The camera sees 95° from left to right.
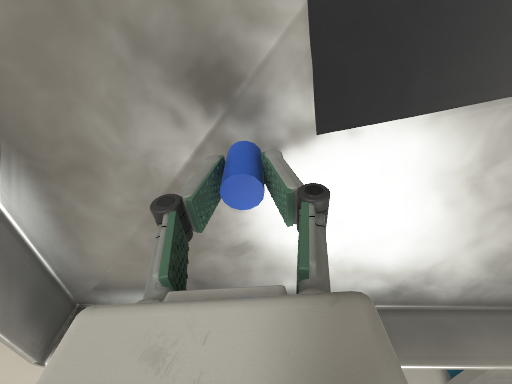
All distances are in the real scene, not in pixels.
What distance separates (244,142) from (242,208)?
49 mm

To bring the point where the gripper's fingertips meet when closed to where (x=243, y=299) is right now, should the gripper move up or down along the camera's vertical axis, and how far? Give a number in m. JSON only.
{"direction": "down", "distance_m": 0.038}

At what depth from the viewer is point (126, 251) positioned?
313mm

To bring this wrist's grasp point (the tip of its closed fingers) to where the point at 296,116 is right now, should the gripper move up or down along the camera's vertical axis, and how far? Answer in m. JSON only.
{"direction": "up", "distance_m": 0.056}

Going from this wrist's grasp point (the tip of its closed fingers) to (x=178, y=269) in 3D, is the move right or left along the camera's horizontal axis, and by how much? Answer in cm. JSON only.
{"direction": "left", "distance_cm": 2.4}

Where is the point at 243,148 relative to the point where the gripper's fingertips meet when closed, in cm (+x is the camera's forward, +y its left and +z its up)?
(-0.2, 0.0, 1.8)

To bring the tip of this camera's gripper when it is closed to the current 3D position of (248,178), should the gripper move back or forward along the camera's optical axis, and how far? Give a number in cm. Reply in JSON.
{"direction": "back", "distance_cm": 2.7}

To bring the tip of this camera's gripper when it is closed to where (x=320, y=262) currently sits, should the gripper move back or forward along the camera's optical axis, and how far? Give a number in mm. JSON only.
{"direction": "back", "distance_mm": 68}

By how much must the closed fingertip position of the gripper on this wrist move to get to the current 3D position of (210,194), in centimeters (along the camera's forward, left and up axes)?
(-1.8, 1.9, -1.2)

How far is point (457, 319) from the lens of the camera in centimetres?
38.1

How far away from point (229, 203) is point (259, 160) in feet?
0.114

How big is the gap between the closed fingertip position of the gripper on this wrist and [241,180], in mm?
26

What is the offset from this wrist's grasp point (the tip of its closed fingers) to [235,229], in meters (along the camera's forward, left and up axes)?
(0.133, 0.017, -0.057)

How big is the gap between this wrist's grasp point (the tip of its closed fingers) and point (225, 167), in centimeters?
1.5

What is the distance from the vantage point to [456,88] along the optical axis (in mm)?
196

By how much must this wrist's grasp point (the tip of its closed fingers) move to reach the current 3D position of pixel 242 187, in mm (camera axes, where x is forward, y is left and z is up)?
(-23, 0, -8)

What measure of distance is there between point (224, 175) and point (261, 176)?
2.2 cm

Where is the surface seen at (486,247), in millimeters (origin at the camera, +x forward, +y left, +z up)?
(311, -304, -73)

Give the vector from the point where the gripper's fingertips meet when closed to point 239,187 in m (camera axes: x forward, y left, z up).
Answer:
(-0.023, 0.002, -0.008)

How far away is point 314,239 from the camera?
0.092 metres
